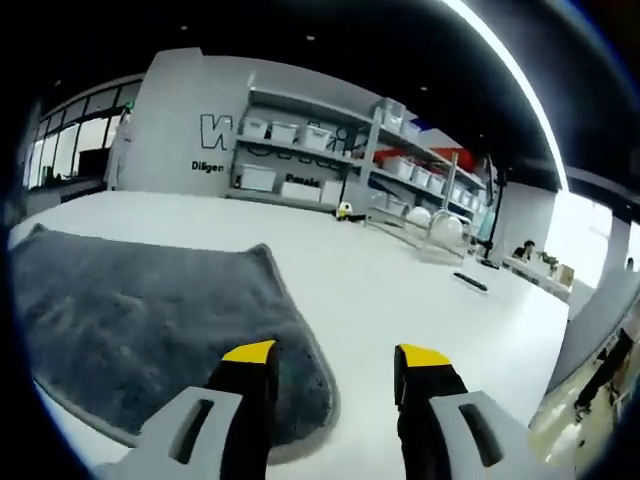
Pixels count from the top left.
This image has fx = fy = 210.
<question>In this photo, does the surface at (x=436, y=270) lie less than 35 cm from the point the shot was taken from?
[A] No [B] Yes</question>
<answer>[A]</answer>
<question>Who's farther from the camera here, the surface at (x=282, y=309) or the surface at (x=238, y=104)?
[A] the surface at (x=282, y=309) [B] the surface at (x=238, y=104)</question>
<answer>[B]</answer>
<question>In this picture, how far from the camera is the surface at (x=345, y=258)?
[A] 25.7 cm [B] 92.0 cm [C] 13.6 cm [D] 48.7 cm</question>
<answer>[D]</answer>
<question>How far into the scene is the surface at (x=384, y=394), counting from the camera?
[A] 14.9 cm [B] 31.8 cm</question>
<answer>[A]</answer>
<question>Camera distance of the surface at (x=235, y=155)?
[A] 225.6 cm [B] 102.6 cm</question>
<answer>[A]</answer>
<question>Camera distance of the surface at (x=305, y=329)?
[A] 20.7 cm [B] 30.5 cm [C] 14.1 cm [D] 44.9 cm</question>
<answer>[A]</answer>
